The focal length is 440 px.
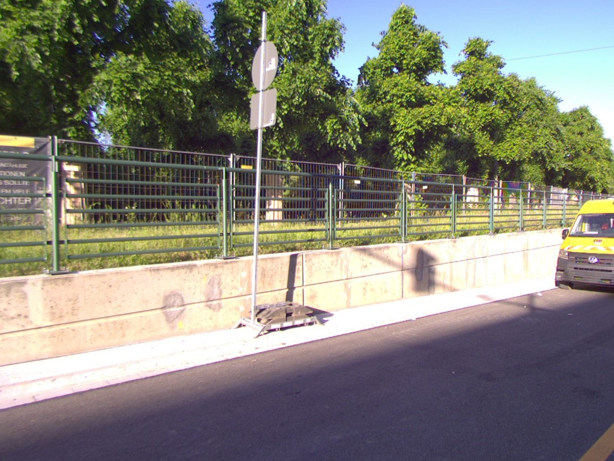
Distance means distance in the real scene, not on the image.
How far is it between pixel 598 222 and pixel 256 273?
11004 mm

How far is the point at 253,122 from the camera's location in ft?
19.4

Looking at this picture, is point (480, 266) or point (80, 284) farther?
point (480, 266)

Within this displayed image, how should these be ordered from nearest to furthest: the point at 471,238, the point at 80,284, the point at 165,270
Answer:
the point at 80,284 < the point at 165,270 < the point at 471,238

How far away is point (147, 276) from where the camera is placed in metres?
5.29

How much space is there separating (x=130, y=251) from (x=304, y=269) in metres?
2.52

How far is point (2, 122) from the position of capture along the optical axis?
1730 centimetres

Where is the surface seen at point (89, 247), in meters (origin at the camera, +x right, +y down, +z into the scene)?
(-2.90, 0.22, 6.05)

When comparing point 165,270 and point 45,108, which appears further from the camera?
point 45,108

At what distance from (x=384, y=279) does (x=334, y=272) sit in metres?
1.30

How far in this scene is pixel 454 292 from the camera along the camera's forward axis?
9225 mm

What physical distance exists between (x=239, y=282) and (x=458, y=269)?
18.7 ft

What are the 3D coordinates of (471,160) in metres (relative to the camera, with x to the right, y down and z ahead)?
(9.59, -3.93, 24.91)

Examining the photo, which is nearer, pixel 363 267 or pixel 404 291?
pixel 363 267

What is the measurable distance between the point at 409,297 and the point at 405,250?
88 centimetres

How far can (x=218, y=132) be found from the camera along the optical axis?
20470mm

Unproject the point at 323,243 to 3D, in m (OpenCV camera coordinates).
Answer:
(0.32, 0.24, 8.24)

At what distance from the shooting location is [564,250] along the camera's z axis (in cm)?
1131

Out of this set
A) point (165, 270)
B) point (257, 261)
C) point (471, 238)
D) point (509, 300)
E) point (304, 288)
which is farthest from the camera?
point (471, 238)

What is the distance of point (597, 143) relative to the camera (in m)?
37.3

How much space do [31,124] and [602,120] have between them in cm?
4988

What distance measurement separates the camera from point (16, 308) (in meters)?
4.48

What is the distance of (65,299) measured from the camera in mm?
4767
